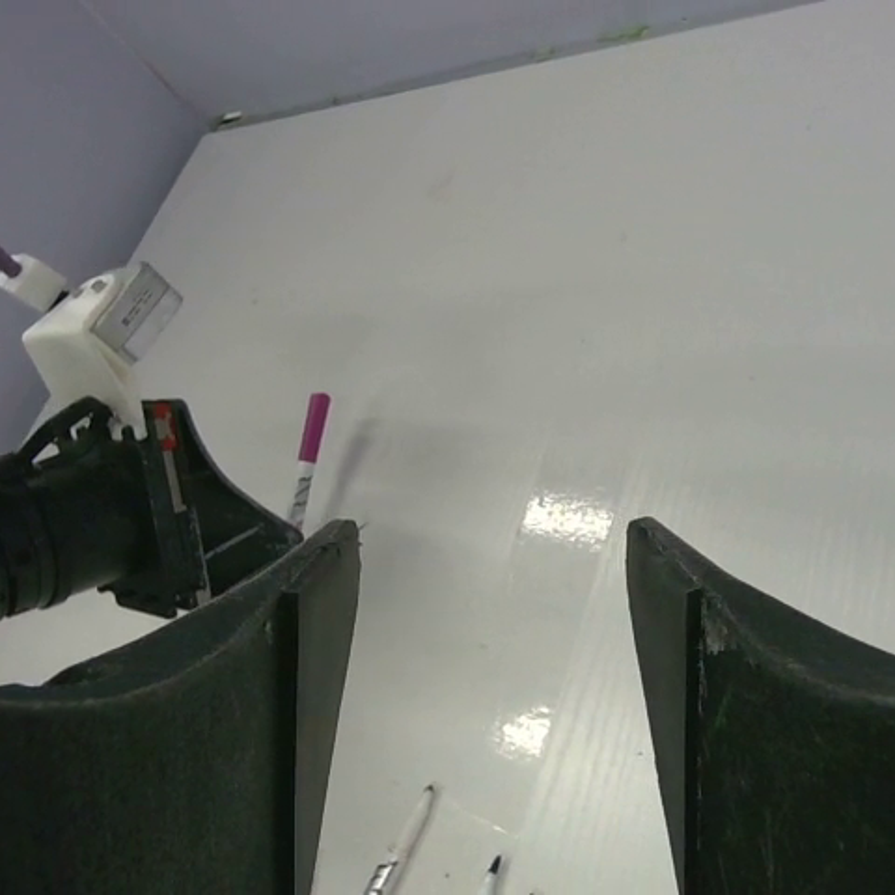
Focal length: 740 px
**Question:** How much distance separates the camera from the purple cap located at (x=321, y=401) in cm? Round it.
**Answer:** around 46 cm

**Question:** left or right of the gripper, the purple cap located at (x=321, y=401)?
**Answer:** left

